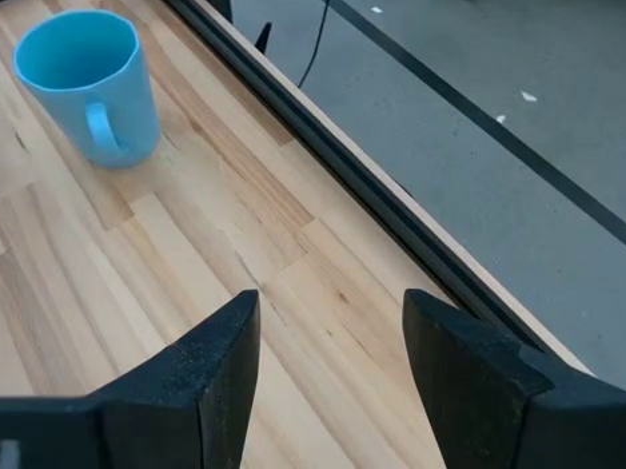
In gripper-forward terms, how far away is the blue mug from the tips?
=> Approximately 28.8 cm.
How far to the left or right of where the gripper is pointing is the blue mug?
=> That's 19.4 cm left.
